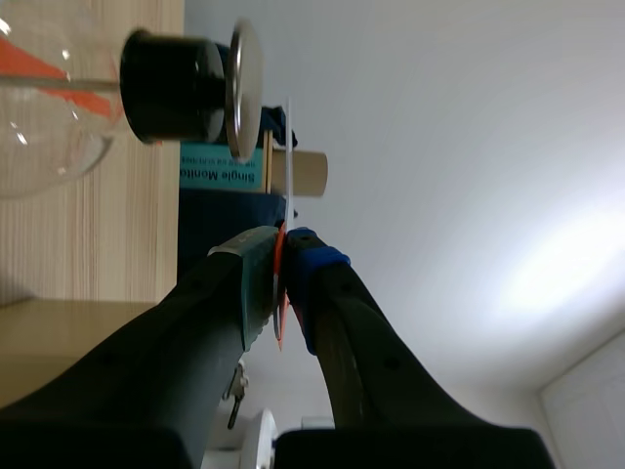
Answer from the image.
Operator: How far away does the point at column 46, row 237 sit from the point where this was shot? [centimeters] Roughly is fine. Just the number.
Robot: 26
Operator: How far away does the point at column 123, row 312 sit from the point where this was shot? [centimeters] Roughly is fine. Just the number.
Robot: 23
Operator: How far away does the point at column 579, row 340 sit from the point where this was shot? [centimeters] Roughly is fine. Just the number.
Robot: 197
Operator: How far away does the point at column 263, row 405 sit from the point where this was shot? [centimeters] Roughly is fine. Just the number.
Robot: 258
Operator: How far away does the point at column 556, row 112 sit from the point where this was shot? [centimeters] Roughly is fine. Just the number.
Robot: 102
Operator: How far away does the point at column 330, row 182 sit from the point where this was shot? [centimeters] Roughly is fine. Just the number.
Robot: 122
